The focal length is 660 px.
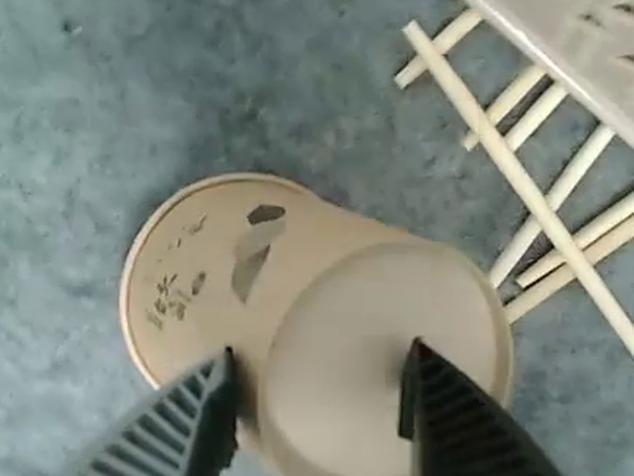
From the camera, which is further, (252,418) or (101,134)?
(101,134)

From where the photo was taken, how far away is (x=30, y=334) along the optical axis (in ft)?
0.72

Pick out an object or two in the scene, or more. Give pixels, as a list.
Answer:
- basket (623, 46)

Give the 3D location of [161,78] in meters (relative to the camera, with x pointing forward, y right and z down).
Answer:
(0.196, -0.046, -0.047)

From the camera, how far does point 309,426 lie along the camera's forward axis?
0.424ft

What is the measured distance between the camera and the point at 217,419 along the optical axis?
0.11 meters

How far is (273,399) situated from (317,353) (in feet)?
0.04

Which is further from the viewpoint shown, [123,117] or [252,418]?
[123,117]

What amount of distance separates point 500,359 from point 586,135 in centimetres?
10.2

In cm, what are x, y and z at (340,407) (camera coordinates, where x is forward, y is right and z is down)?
(13.1, 0.5, 3.4)

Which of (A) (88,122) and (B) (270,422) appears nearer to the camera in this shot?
(B) (270,422)

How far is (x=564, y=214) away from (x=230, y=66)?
11.7 cm

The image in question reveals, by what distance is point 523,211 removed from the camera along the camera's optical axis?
217mm

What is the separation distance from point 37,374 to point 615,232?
0.20 metres

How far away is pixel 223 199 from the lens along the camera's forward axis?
19.5cm

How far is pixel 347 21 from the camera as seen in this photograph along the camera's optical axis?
0.20 meters

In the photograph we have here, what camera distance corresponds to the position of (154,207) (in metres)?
0.21

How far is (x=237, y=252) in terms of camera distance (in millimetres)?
162
